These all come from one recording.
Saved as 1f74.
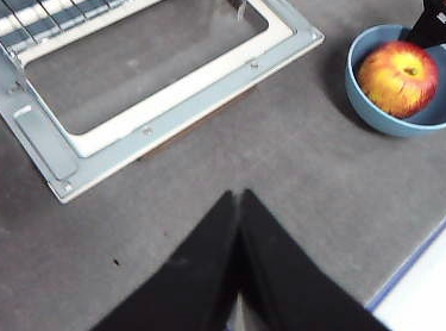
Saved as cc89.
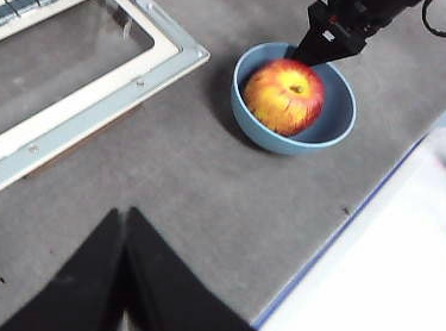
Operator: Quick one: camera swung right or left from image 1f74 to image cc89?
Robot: right
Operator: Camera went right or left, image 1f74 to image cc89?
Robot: right
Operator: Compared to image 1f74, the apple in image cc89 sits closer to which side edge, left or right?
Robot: left
